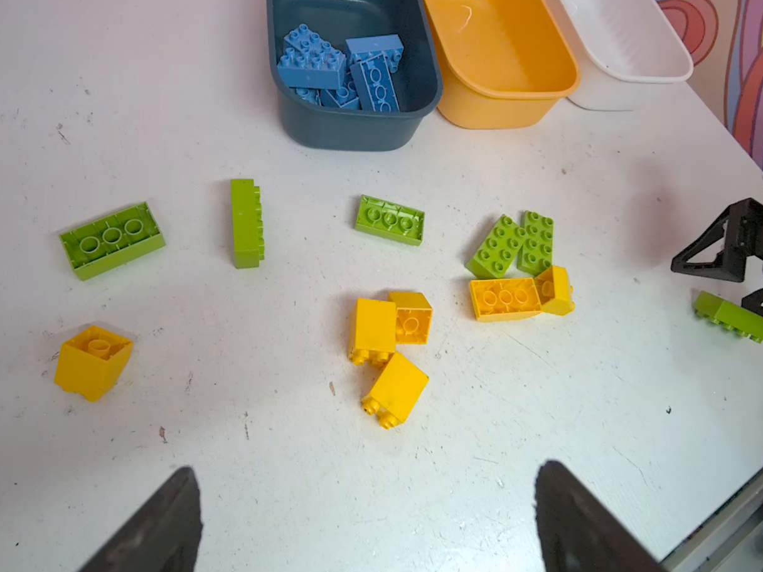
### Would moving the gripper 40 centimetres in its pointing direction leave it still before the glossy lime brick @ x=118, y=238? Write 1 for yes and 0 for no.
0

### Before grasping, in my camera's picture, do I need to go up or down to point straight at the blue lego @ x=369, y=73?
up

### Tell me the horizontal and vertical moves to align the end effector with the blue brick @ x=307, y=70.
5.0 centimetres to the left, 5.2 centimetres up

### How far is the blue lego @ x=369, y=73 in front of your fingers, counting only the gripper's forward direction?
38.6 centimetres

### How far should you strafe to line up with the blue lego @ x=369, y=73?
1.2 centimetres to the right

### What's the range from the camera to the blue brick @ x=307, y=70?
41.4 centimetres

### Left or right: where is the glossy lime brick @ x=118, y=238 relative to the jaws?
left

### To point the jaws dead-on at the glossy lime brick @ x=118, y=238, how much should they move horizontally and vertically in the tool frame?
18.4 centimetres to the left, 4.7 centimetres down

